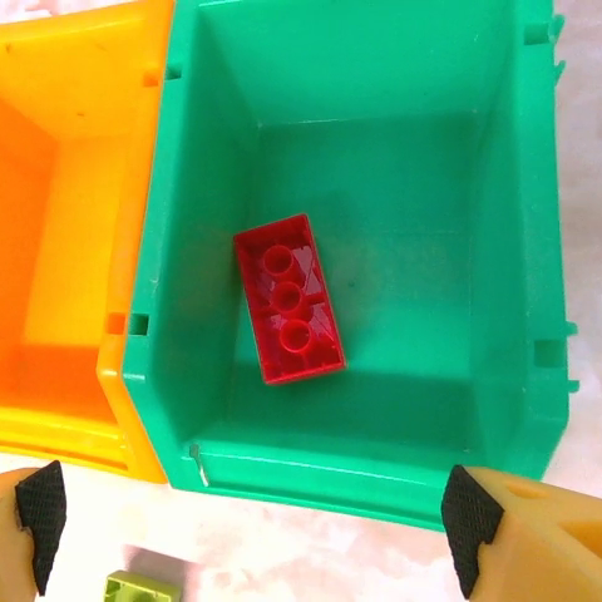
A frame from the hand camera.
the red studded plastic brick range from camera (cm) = 19.8
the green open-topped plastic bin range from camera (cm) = 16.6
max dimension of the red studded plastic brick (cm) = 6.5
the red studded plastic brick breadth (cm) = 3.2
